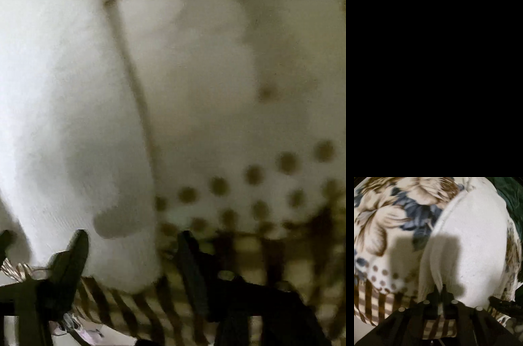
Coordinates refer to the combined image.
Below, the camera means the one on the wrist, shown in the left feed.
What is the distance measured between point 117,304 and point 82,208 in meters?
0.103

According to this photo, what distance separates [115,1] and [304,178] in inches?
6.18

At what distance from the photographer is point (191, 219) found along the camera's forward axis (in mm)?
136

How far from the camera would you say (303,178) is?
0.342 feet

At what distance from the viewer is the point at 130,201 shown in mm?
145

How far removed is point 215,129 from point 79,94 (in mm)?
93

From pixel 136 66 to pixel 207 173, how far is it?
76mm

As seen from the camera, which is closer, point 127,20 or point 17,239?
point 127,20

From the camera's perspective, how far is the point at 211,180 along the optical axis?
123 mm

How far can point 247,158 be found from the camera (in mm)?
113

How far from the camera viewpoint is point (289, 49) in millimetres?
83

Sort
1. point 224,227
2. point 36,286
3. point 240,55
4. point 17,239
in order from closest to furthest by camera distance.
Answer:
point 36,286
point 240,55
point 224,227
point 17,239

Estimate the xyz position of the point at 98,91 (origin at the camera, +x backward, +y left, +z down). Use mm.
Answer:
(-124, 47, -54)

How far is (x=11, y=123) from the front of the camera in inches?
6.41

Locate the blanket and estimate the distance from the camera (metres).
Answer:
[269,94], 0.097 metres

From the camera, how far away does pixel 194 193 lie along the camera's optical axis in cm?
13.0

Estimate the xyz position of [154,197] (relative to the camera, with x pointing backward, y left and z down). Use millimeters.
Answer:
(-141, 12, 16)
